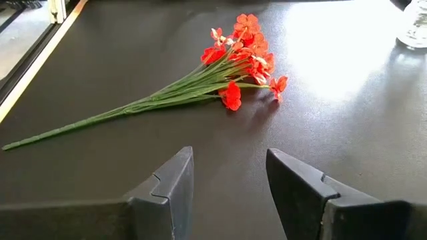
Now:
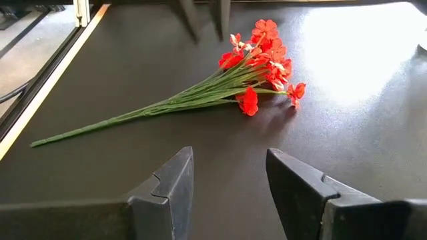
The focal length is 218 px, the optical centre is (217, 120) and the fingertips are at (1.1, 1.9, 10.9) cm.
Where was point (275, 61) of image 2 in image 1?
[257, 55]
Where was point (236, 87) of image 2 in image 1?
[219, 81]
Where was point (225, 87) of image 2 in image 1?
[207, 82]
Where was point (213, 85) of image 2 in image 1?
[196, 80]
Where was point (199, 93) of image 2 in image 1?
[181, 88]
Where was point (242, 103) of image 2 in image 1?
[225, 97]
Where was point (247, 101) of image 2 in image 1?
[230, 95]
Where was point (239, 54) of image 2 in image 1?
[221, 48]
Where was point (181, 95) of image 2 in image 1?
[162, 92]
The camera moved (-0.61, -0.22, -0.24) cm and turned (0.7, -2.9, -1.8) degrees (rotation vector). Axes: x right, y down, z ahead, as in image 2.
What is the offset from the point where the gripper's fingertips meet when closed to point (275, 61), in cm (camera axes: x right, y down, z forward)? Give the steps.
Same point in image 1: (257, 55)
Lens distortion: small
Without the rotation = (257, 55) rotated by (-0.7, 2.9, 1.8) degrees = (270, 59)
Disparity in x = 270 - 275 = -5 px, too small to triangulate
Depth: about 25.6 cm
Right of the camera = (x - centre x) * depth / focal length = (275 - 217) * 25.6 / 218 = 6.8 cm
Down from the camera = (y - centre y) * depth / focal length = (61 - 120) * 25.6 / 218 = -6.9 cm
Offset = (right, down, depth) - fingertips = (6.8, -6.9, 25.6) - (1.1, 1.9, 10.9) = (5.7, -8.8, 14.7) cm
Would closing now pinch that exact spot? no
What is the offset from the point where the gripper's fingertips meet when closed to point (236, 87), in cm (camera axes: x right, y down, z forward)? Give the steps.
Same point in image 1: (219, 81)
Lens distortion: small
Without the rotation = (219, 81) rotated by (-0.7, 2.9, 1.8) degrees = (231, 84)
Disparity in x = 231 - 236 = -5 px, too small to triangulate
Depth: about 27.1 cm
Right of the camera = (x - centre x) * depth / focal length = (236 - 217) * 27.1 / 218 = 2.4 cm
Down from the camera = (y - centre y) * depth / focal length = (87 - 120) * 27.1 / 218 = -4.1 cm
Offset = (right, down, depth) - fingertips = (2.4, -4.1, 27.1) - (1.1, 1.9, 10.9) = (1.3, -6.0, 16.2) cm
Would closing now pinch that exact spot? no
